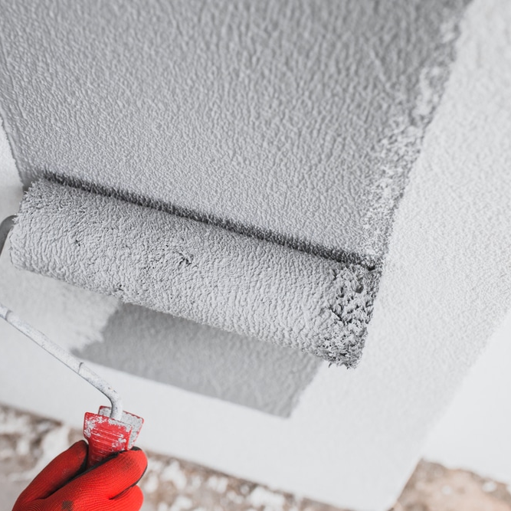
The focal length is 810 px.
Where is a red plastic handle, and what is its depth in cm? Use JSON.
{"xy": [109, 434], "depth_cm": 54.8}
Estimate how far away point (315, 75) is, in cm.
43.4
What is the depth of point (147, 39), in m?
0.445
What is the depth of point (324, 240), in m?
0.514
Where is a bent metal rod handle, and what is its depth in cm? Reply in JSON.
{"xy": [34, 332], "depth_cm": 54.7}
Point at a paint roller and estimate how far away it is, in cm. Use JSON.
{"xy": [180, 280], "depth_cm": 51.0}
